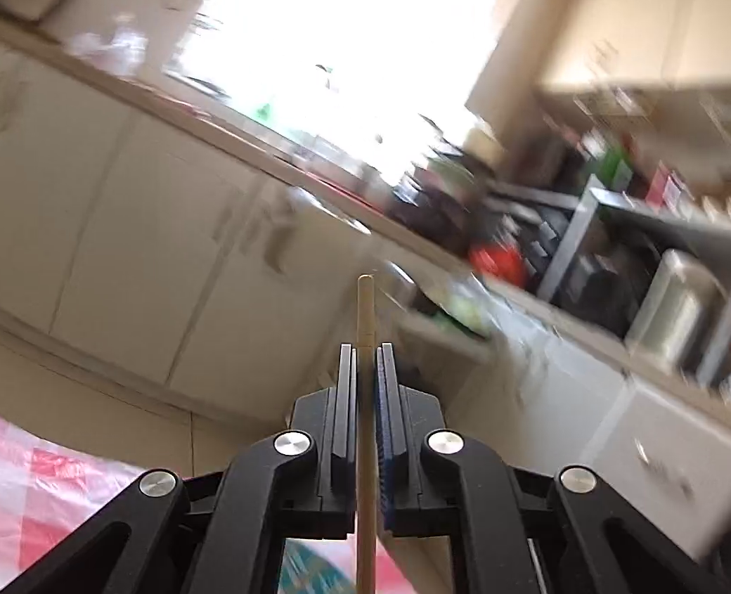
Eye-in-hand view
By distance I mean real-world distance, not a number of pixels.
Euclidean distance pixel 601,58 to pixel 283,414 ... 1.79m.
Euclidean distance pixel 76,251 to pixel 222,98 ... 0.81m.
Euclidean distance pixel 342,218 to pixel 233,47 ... 0.97m.
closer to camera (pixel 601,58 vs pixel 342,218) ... Pixel 342,218.
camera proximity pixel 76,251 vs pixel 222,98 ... Pixel 76,251.
